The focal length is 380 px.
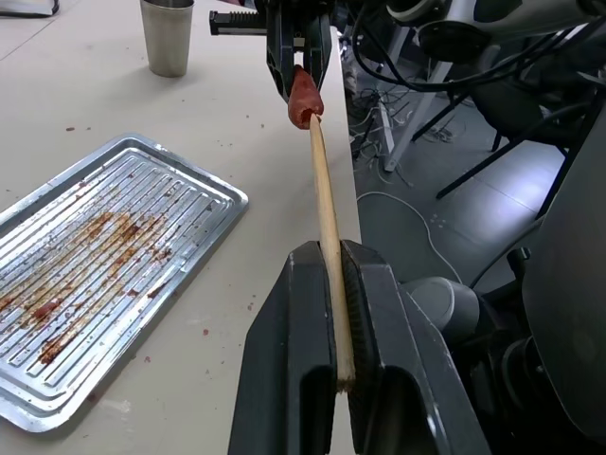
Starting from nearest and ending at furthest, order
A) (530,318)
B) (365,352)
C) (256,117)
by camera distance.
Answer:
(365,352) < (530,318) < (256,117)

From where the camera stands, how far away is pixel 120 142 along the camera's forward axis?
344 millimetres

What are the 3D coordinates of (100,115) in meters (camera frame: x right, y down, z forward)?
(-0.201, -0.116, 0.372)

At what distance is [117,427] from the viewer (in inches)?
7.79

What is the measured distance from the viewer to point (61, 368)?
0.686 feet

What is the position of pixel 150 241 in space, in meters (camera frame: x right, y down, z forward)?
(-0.114, 0.008, 0.282)

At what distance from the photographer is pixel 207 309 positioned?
257 millimetres

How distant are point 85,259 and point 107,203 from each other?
55 mm

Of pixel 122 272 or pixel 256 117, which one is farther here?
pixel 256 117

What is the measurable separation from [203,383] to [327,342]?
19.0 cm

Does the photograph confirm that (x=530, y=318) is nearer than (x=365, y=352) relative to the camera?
No

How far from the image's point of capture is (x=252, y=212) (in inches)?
12.94

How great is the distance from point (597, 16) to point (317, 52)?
0.223m

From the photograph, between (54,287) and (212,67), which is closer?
(54,287)

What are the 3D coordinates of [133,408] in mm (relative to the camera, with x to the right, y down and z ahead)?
(-93, 99, 207)

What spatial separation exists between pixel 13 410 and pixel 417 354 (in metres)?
0.224

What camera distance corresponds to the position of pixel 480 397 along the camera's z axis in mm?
352

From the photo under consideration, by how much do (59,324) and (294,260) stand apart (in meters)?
0.214

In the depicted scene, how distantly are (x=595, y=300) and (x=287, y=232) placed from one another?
223 millimetres

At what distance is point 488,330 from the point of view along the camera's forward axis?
432mm

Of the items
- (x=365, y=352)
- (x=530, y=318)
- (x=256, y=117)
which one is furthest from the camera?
(x=256, y=117)

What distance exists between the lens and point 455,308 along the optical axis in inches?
17.13

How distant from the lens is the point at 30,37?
437 mm
